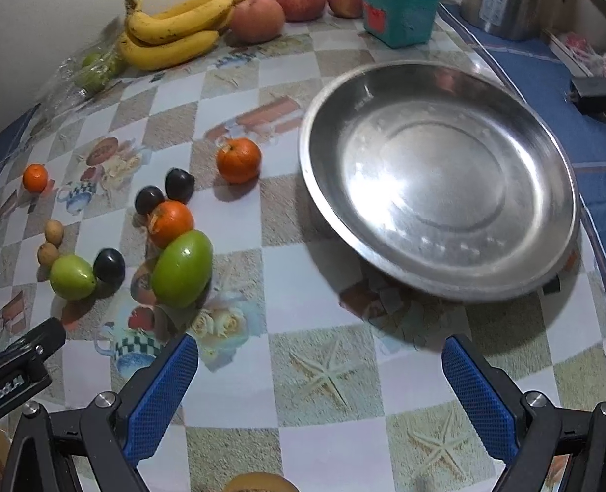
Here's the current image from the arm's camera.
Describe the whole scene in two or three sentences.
A table with a checkered, picture-printed cloth holds a large, empty metal dish on the right and a scatter of small orange, green, black and brown fruit-like items on the left. Bananas and reddish round fruits sit at the back, near a teal container. Two black gripper fingers with blue inner pads reach in from the bottom of the view.
What is the distance between the camera and pixel (181, 107) in inches?
11.4
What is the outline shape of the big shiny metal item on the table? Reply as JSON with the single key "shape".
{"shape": "round"}
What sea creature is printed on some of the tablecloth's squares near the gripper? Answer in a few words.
A starfish
Which is farther away in this picture, pixel (342, 83) or pixel (201, 30)?
pixel (201, 30)
